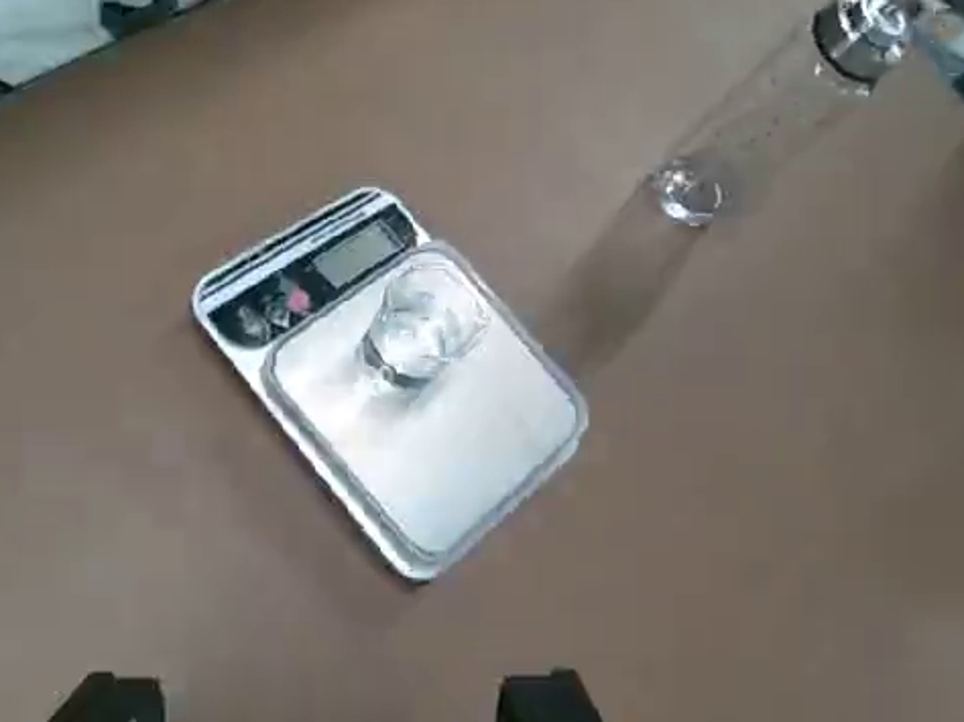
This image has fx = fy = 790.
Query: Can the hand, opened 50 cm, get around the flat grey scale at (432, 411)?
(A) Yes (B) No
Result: (A)
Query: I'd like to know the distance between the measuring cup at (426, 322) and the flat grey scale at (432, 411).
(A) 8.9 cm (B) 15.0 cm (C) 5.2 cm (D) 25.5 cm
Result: (C)
